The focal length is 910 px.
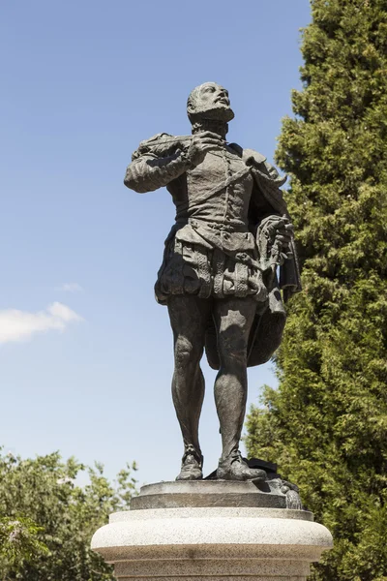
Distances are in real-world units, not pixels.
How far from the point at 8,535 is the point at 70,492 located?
24.1ft

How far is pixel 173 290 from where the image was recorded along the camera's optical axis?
652cm

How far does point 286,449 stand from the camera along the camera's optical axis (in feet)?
45.4

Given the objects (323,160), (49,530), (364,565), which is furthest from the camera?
(49,530)

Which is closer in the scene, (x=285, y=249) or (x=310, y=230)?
(x=285, y=249)

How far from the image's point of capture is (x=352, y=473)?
1323cm

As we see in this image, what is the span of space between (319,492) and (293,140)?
5.68m

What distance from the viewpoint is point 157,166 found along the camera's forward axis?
6.45m

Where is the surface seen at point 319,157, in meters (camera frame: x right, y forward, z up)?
(2.06, 14.92, 2.17)

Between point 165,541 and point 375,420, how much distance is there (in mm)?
7955

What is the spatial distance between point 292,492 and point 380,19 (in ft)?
35.7

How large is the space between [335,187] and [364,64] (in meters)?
2.26

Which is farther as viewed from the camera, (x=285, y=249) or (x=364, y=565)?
(x=364, y=565)

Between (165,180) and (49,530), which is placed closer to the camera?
(165,180)

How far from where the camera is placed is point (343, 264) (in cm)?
1420

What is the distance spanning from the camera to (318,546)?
589 cm

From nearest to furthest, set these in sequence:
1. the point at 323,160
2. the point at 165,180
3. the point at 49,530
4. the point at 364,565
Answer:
the point at 165,180
the point at 364,565
the point at 323,160
the point at 49,530

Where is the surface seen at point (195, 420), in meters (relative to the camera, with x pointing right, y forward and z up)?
(0.02, 6.62, -0.94)

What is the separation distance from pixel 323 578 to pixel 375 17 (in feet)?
29.4

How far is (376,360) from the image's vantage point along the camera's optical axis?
43.5ft

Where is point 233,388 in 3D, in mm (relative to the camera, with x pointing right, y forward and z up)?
(283, 6441, -692)

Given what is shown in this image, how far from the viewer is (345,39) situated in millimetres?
15344

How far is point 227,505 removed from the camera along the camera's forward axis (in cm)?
586
